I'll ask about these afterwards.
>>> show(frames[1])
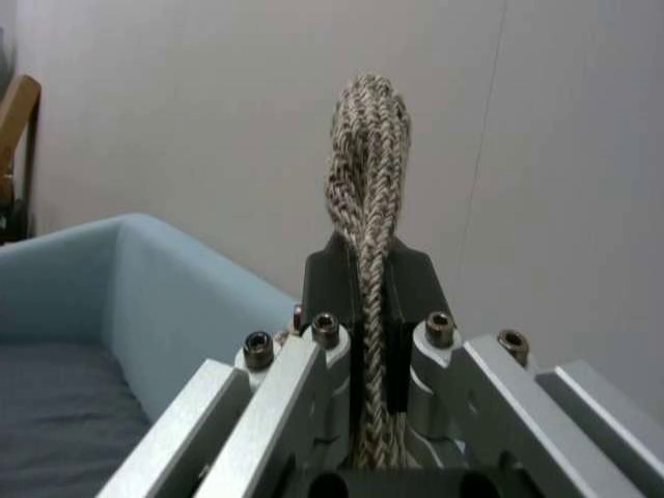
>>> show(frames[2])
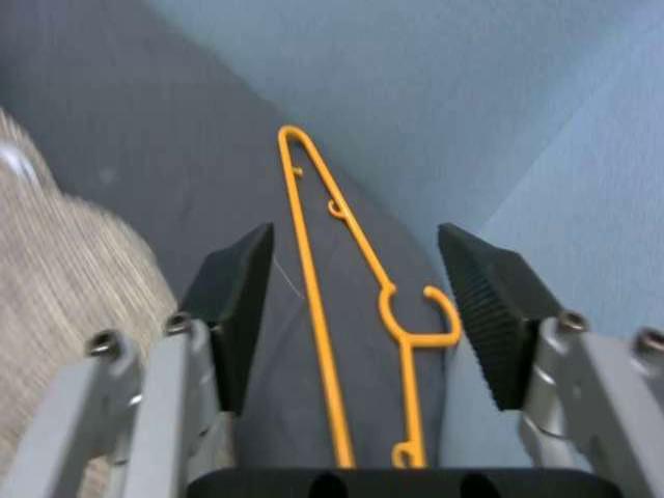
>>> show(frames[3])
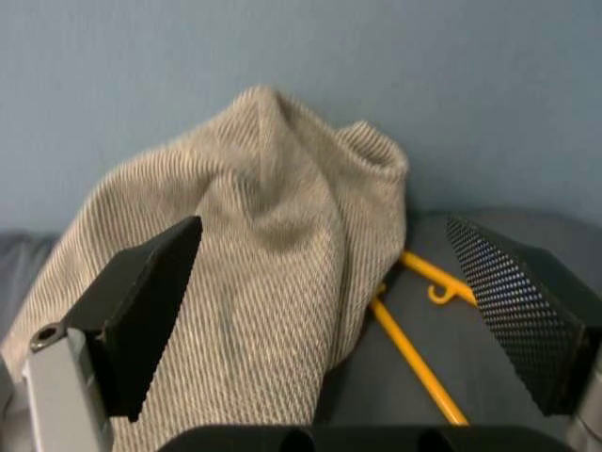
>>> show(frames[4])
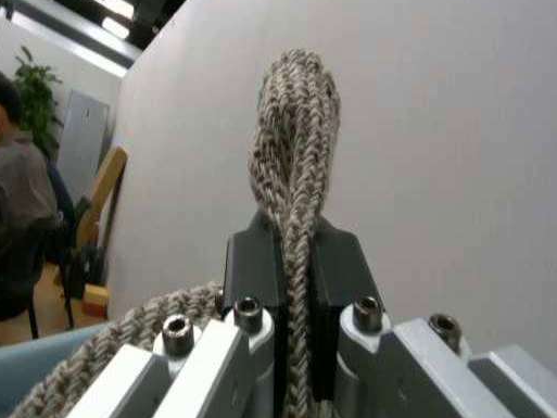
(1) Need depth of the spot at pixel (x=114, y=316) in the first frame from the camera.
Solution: 1177 mm
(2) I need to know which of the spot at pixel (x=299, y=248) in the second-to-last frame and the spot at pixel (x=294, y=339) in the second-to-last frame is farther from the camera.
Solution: The spot at pixel (x=299, y=248) in the second-to-last frame
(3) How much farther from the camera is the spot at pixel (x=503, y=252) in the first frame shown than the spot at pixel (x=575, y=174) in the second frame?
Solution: 131 mm
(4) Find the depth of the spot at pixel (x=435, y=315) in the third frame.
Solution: 287 mm
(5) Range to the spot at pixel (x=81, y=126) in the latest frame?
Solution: 3938 mm
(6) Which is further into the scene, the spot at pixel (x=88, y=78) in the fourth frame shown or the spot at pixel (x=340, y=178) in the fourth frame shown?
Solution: The spot at pixel (x=88, y=78) in the fourth frame shown
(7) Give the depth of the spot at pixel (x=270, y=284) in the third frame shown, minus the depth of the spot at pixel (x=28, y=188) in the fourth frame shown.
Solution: -1212 mm
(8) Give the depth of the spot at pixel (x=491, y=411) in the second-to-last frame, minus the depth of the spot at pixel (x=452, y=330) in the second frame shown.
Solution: -160 mm
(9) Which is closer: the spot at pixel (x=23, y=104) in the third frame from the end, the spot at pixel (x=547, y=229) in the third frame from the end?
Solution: The spot at pixel (x=23, y=104) in the third frame from the end
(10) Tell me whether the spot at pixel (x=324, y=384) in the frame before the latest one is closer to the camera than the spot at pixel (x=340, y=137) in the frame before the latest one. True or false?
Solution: True
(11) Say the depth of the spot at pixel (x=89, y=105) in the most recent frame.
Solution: 4017 mm
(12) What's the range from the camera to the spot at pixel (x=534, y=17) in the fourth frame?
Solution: 573 mm
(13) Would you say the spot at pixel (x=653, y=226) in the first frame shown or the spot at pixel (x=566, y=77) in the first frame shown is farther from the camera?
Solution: The spot at pixel (x=566, y=77) in the first frame shown
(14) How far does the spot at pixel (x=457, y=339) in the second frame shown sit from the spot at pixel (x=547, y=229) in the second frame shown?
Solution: 125 mm
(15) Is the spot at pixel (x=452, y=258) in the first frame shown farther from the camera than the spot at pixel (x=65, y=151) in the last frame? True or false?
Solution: False
